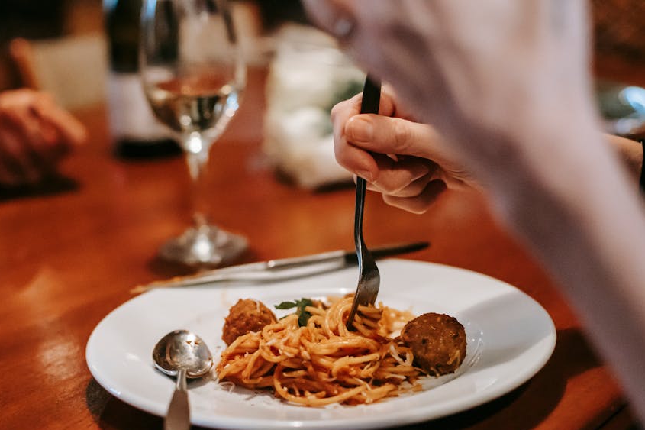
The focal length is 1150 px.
[INFO] camera depth of the knife: 823mm.
[INFO] the silver fork distance from lens: 738mm.
[INFO] depth of the spot at (408, 356): 679mm.
[INFO] depth reading for the spot at (408, 280): 792mm.
[INFO] camera range gap the spot at (121, 33) over the spot at (551, 250): 662mm.
